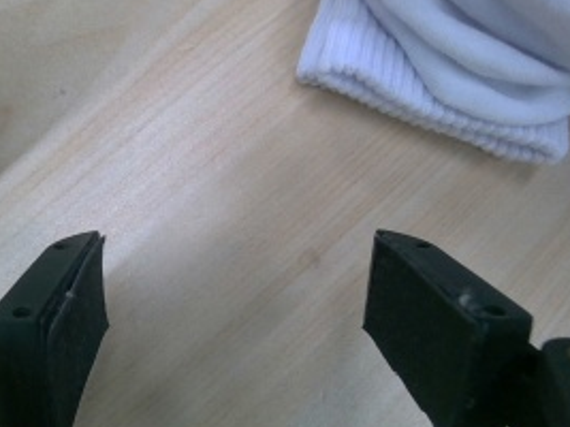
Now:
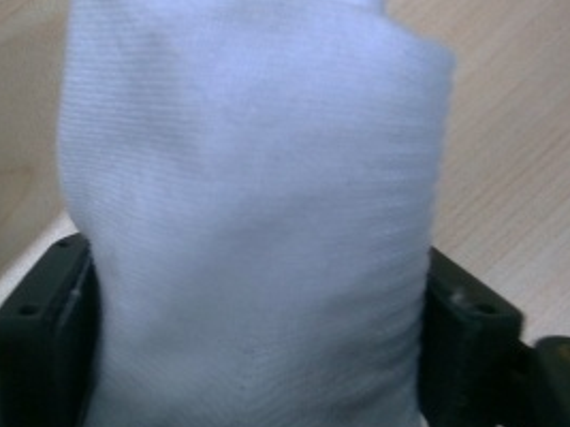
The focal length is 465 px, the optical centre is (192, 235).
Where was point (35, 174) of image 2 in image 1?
[13, 114]
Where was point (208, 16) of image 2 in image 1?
out of view
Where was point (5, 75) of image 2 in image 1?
out of view
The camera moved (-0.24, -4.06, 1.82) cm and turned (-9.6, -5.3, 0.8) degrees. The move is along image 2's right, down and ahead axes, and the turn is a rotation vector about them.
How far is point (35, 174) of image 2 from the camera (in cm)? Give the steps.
Same point in image 1: (13, 114)
Lens distortion: small
Corrected for the turn = (13, 114) rotated by (9.6, 5.3, -0.8) degrees = (50, 34)
Shift in y = 34 - 174 = -140 px
Pixels from centre = 34 - 235 = -201 px
Depth = (focal length * move down - pixels from centre * move ahead) / shift = (465 * (-4.06) - (-201) * 1.82) / (-140) = (-1887.9 - (-365.82)) / (-140) = -1522.08 / (-140) = 10.9 cm
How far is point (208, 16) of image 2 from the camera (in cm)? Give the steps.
Same point in image 1: out of view, so can't triangulate
Estimated depth ~ 6.9 cm
